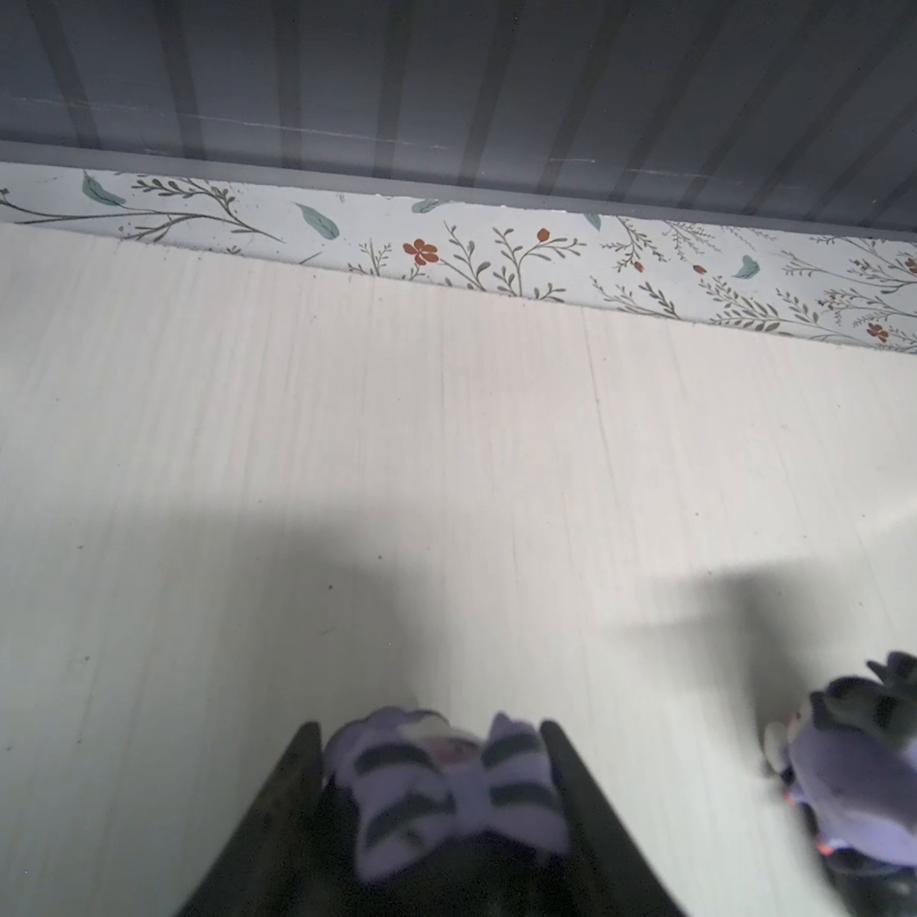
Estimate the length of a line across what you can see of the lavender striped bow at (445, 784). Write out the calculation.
True span ≈ 2.7 cm
Edges: (353, 798), (550, 770)
Span in the image = √((550 - 353)² + (798 - 770)²) = 199 px
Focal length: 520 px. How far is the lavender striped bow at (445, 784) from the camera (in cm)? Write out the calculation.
Distance from the camera = focal length × true span / span in the image = 520 × 2.7 / 199 = 7.1 cm
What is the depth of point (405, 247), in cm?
28.3
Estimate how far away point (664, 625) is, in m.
0.147
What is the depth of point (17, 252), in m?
0.159
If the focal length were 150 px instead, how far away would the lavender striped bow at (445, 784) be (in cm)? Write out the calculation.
Distance from the camera = focal length × true span / span in the image = 150 × 2.7 / 199 = 2.0 cm
